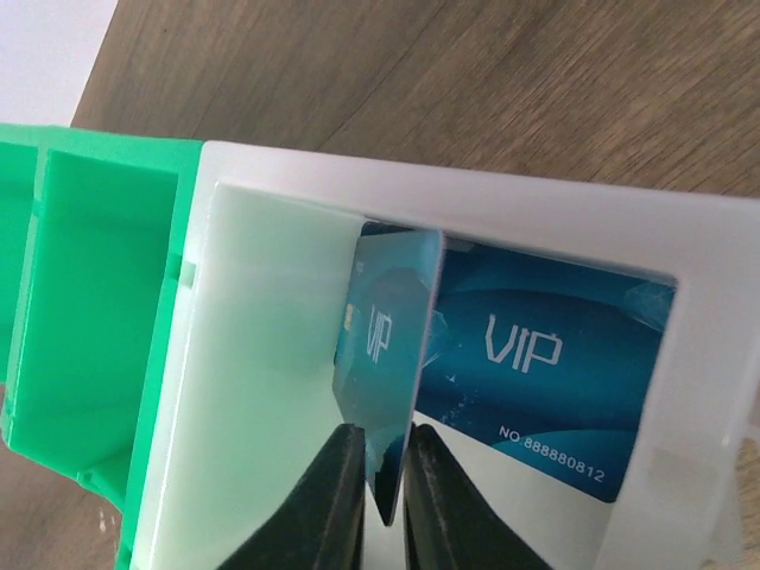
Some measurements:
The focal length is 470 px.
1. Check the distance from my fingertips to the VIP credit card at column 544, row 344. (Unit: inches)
~2.0 in.
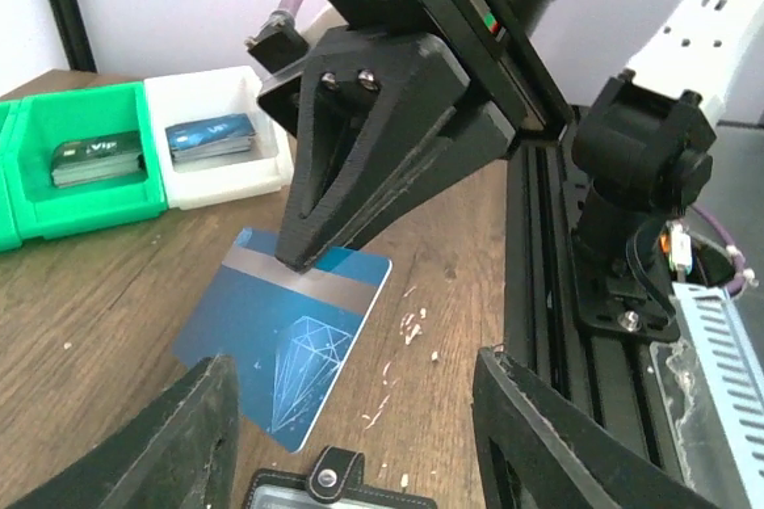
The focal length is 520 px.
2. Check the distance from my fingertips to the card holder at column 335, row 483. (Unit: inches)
~8.2 in.
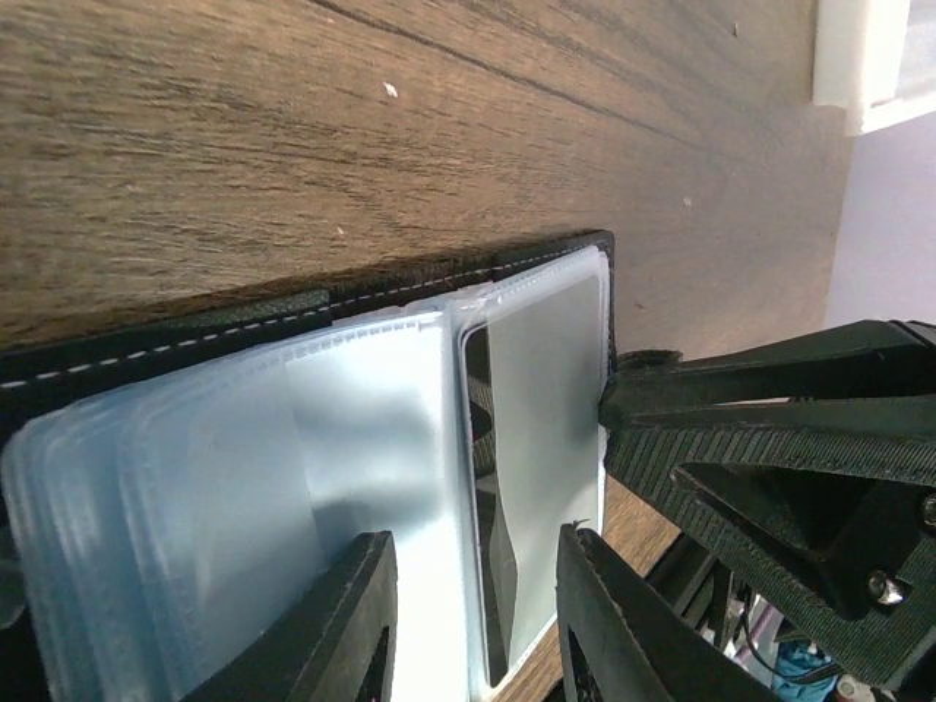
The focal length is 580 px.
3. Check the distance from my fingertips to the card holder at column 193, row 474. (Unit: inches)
~1.9 in.
